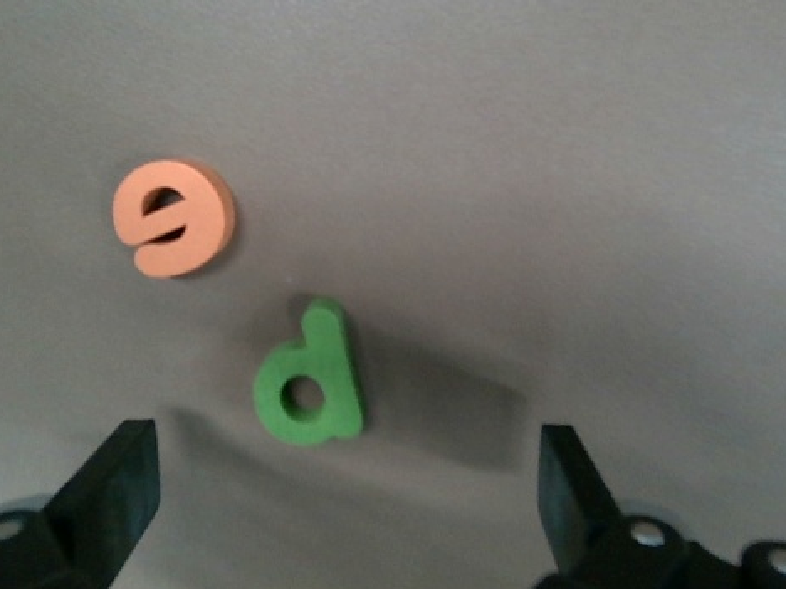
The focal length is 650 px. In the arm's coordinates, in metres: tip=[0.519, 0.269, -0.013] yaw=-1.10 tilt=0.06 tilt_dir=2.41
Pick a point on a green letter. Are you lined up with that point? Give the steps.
Green letter: pixel (319, 356)
Going straight down, the gripper lands at: (354, 440)
Error right in the picture ≈ -0.005 m
Error up in the picture ≈ 0.027 m
Picture right, in the arm's axes = (cos(yaw), sin(yaw)) = (cos(-1.10), sin(-1.10)) = (0.454, -0.891)
Picture up, in the arm's axes = (-sin(yaw), cos(yaw)) = (0.891, 0.454)
Move = error right × picture right + error up × picture up = -0.005 × (0.454, -0.891) + 0.027 × (0.891, 0.454) = (0.022, 0.017) m
Target = tip + move = (0.519, 0.269) + (0.022, 0.017) = (0.541, 0.286) m
Distance to move = √(0.022² + 0.017²) = 0.028 m
Lined up (within 0.02 m)? 0.028 ≥ 0.02, so no
